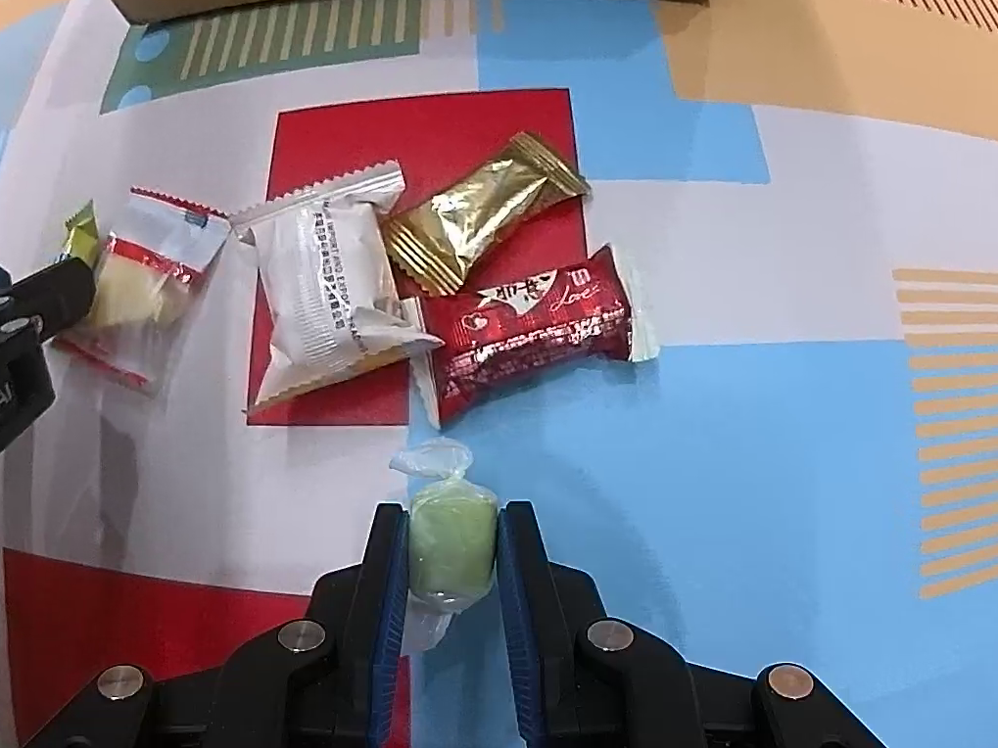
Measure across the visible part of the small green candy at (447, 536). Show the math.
Actual size ~ 3.8 cm
Edge pixels: (442, 437), (452, 618)
Size in the image = sqrt((452 - 442)**2 + (618 - 437)**2) = 181 px
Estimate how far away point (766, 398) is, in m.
0.15
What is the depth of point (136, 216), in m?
0.18
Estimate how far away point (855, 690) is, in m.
0.12
